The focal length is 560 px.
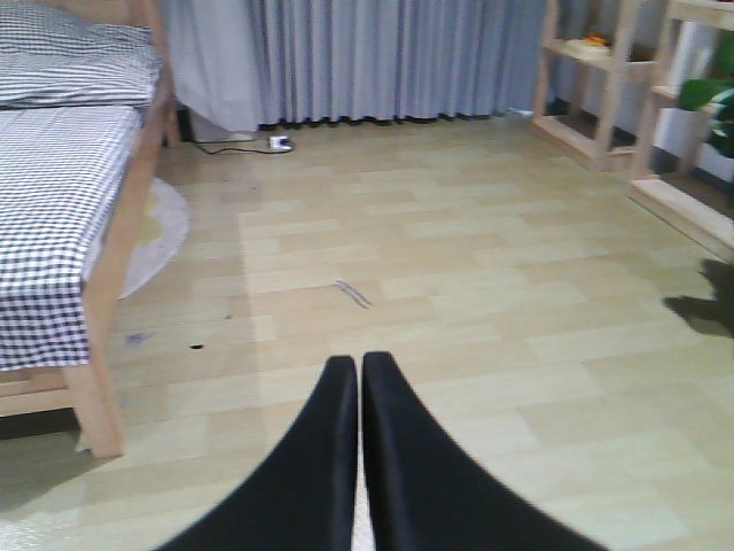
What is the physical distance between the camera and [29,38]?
7.626 feet

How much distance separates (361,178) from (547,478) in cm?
167.7

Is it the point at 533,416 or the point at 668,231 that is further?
the point at 668,231

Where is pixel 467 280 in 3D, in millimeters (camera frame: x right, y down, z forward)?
(372, 98, 1865)

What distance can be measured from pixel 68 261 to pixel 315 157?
1922mm

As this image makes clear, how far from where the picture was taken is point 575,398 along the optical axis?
4.620 feet

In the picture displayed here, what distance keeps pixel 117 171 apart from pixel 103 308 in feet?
1.49

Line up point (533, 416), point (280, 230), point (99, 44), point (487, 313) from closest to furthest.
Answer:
point (533, 416), point (487, 313), point (280, 230), point (99, 44)

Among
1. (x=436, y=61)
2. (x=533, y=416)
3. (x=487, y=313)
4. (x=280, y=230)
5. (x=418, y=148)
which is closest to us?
(x=533, y=416)

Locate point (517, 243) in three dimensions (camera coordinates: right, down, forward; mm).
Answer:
(603, -26, 2096)

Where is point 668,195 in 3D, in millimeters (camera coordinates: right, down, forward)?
(1282, -226, 2339)

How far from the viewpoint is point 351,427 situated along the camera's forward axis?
107mm

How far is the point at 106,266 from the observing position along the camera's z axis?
1241 millimetres

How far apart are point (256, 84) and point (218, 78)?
0.705 feet

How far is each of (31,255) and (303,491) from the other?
1.12 metres

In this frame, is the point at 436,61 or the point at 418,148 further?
the point at 436,61

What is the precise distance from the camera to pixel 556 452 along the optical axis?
4.140ft

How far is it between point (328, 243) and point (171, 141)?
4.324 feet

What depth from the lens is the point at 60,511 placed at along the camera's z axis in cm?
110.9

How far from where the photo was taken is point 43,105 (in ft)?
6.01

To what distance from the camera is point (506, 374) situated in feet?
4.84

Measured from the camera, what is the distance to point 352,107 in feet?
10.75

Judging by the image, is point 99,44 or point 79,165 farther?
point 99,44
